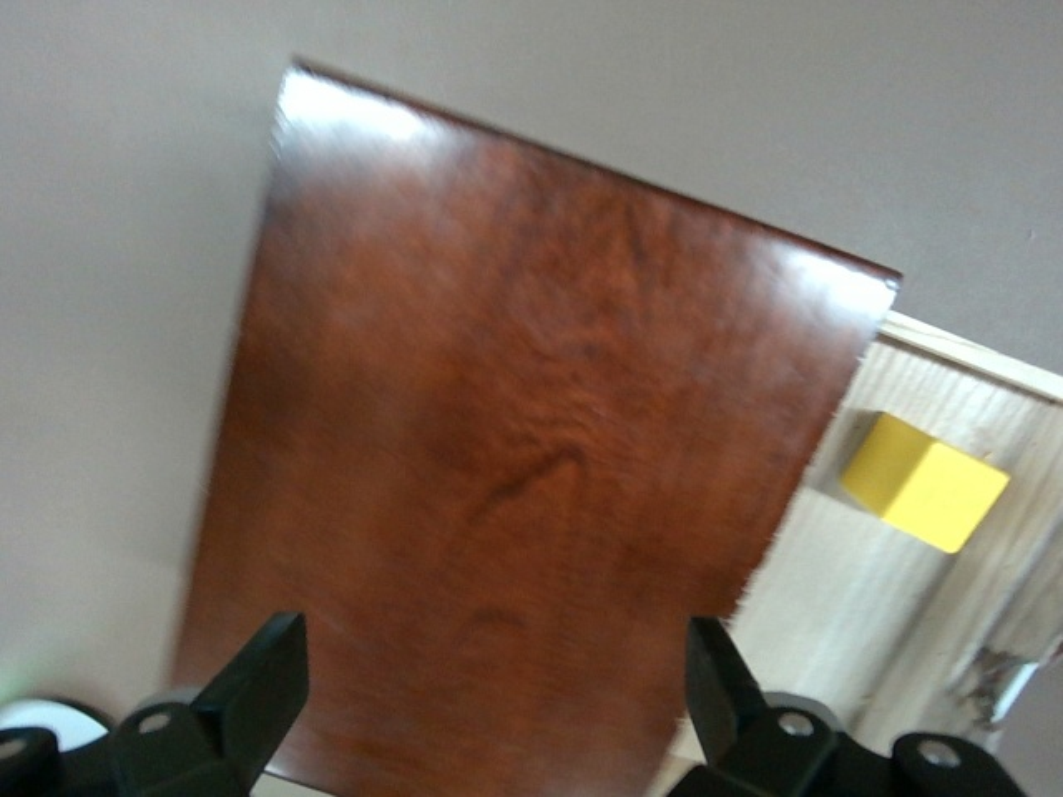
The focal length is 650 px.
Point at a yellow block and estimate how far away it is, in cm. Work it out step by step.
Position in the image: (927, 488)
Edges: (899, 529), (943, 443)
Span in the image = sqrt((943 - 899)**2 + (529 - 443)**2) = 97 px
Actual span ~ 4.9 cm
Distance from the camera = focal length * actual span / span in the image = 650 * 4.9 / 97 = 32.8 cm
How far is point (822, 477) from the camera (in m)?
0.378
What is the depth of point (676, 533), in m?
0.293
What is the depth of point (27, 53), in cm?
46.0
